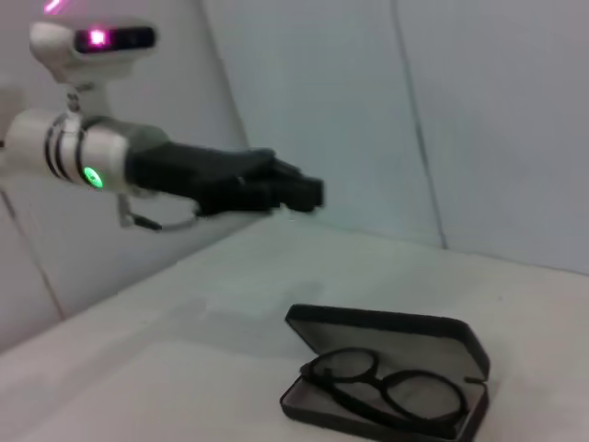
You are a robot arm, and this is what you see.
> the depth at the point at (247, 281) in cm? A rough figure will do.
It's about 76 cm away.
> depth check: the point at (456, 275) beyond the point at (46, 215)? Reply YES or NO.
NO
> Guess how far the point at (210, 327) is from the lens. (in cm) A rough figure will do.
I'd say 67 cm.
